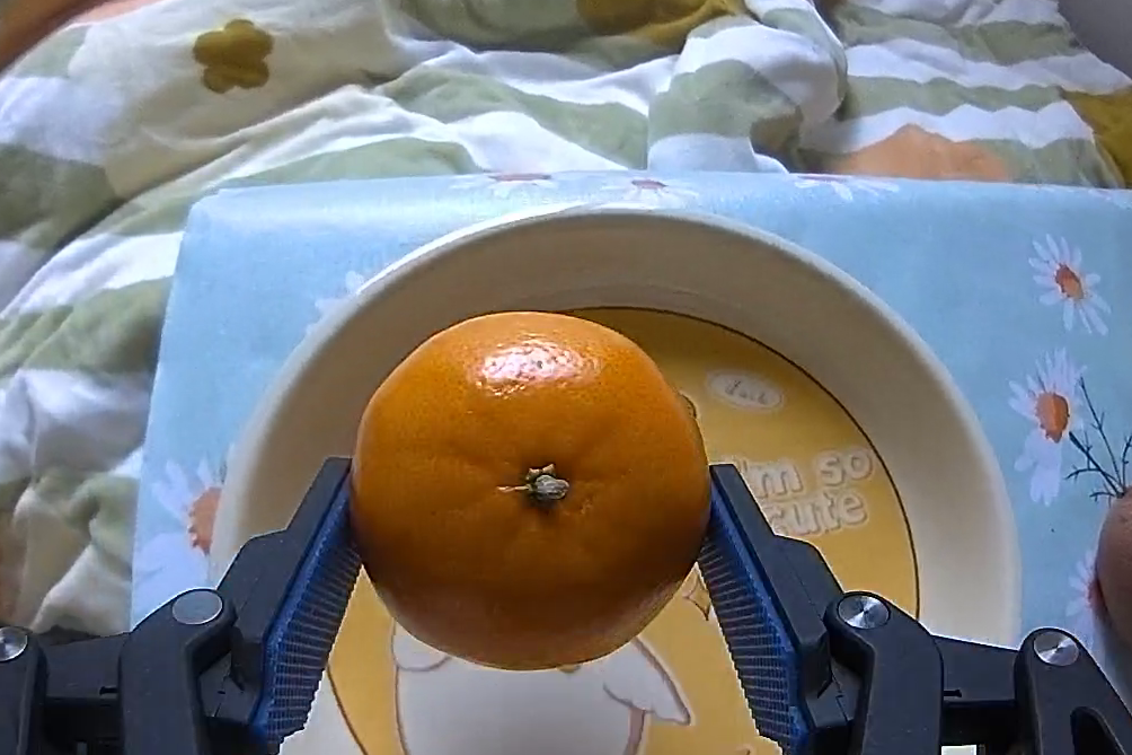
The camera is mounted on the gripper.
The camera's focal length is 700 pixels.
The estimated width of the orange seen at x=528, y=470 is 0.053 meters.
